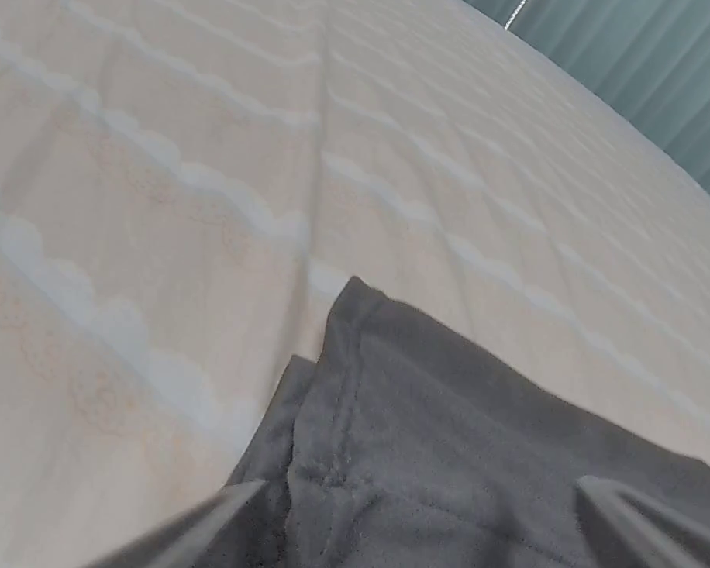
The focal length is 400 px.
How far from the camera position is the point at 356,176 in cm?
22.6

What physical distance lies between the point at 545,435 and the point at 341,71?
304 millimetres

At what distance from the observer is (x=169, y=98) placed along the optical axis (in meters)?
0.21

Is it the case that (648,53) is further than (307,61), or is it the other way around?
(648,53)

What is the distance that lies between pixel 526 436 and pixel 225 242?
0.15m

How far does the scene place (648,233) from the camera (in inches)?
15.64

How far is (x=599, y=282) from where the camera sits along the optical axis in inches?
10.63

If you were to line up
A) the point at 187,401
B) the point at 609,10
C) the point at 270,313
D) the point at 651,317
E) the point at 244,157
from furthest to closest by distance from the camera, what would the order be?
the point at 609,10, the point at 651,317, the point at 244,157, the point at 270,313, the point at 187,401

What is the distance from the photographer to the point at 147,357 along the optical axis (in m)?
0.12

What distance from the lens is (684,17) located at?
3.093 feet

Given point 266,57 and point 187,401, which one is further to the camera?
point 266,57

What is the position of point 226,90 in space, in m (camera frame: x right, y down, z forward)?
(-0.082, -0.119, 0.236)

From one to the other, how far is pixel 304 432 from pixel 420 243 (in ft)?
0.41

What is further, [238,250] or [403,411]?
[238,250]

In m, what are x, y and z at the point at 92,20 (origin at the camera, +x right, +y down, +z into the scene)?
(-0.193, -0.185, 0.234)

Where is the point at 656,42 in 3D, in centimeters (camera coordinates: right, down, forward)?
(102.6, -87.1, 104.3)

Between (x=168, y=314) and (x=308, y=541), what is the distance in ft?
0.28

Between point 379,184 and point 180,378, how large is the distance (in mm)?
154

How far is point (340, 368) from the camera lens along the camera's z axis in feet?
0.46

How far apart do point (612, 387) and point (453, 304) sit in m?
0.11

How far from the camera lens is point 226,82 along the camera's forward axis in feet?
0.79

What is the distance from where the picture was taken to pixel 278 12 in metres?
0.36

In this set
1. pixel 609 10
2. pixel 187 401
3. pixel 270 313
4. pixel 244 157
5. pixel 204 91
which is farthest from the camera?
pixel 609 10
